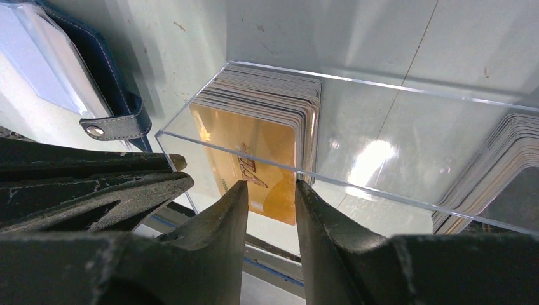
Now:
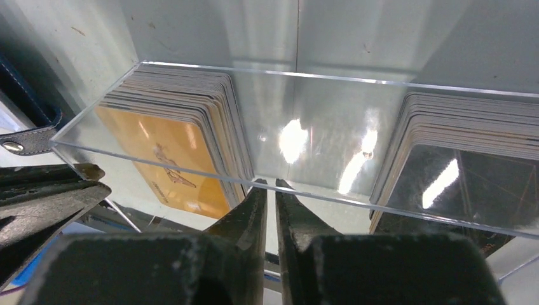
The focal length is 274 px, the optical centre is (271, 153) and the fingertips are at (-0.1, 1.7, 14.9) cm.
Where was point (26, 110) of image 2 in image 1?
[107, 96]
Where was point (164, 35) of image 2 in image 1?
[271, 38]
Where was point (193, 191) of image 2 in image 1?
[263, 191]
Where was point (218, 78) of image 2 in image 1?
[312, 83]
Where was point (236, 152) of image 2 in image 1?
[312, 156]
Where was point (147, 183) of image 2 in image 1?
[215, 180]
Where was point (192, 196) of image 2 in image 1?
[259, 196]
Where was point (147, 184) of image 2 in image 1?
[214, 181]
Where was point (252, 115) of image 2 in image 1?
[330, 121]
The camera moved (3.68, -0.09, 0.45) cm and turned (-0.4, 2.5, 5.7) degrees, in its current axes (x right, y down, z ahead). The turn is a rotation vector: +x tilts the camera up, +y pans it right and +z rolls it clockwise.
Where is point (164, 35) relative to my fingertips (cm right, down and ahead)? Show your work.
Same point in image 1: (271, 38)
Lens distortion: small
With the camera's turn undone = (271, 38) rotated by (0.4, -2.5, -5.7) degrees = (247, 37)
Parallax in x = 247 - 164 = 83 px
Pixels from centre = 247 - 271 = -24 px
Depth = (focal length * move right - pixels from centre * move ahead) / parallax = (274 * 3.68 - (-24) * 0.45) / 83 = (1008.32 - (-10.8)) / 83 = 1019.12 / 83 = 12.3 cm
Right of the camera = (x - centre x) * depth / focal length = (164 - 271) * 12.3 / 274 = -4.8 cm
Down from the camera = (y - centre y) * depth / focal length = (35 - 153) * 12.3 / 274 = -5.3 cm
From the fingertips = (right, down, depth) - fingertips = (-4.8, -5.3, 12.3) - (-0.1, 1.7, 14.9) = (-4.7, -7.0, -2.6) cm
Would the fingertips close on that exact spot? no
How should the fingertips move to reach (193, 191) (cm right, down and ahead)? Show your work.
Same point in image 1: (263, 191)
Lens distortion: small
With the camera's turn undone = (263, 191) rotated by (0.4, -2.5, -5.7) degrees = (255, 190)
Parallax in x = 255 - 193 = 62 px
Pixels from centre = 255 - 271 = -16 px
Depth = (focal length * move right - pixels from centre * move ahead) / parallax = (274 * 3.68 - (-16) * 0.45) / 62 = (1008.32 - (-7.2)) / 62 = 1015.52 / 62 = 16.4 cm
Right of the camera = (x - centre x) * depth / focal length = (193 - 271) * 16.4 / 274 = -4.7 cm
Down from the camera = (y - centre y) * depth / focal length = (191 - 153) * 16.4 / 274 = 2.3 cm
From the fingertips = (right, down, depth) - fingertips = (-4.7, 2.3, 16.4) - (-0.1, 1.7, 14.9) = (-4.6, 0.6, 1.5) cm
Would the fingertips close on that exact spot? maybe
